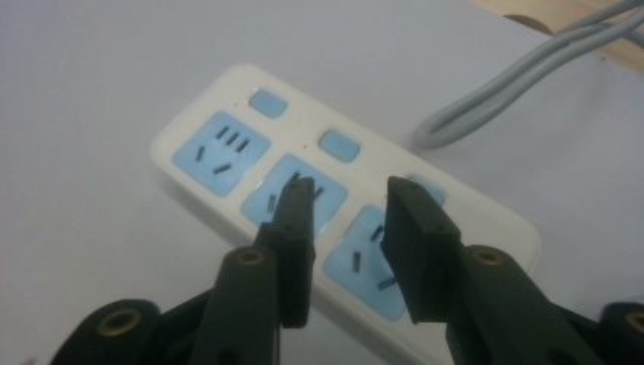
the spot at (415, 79) or the spot at (82, 209) in front:
spot at (82, 209)
estimated 3D distance, the strip near (228, 143) to the spot at (615, 324) (m):
0.140
lens-to-strip near (228, 143) distance (m):
0.152
range to the spot at (523, 341) (m):
0.049
camera depth of the spot at (614, 219) (m):
0.162
closer to viewer the spot at (532, 204) vs the spot at (512, 228):
spot at (512, 228)
the spot at (615, 324) camera distance (m):
0.055
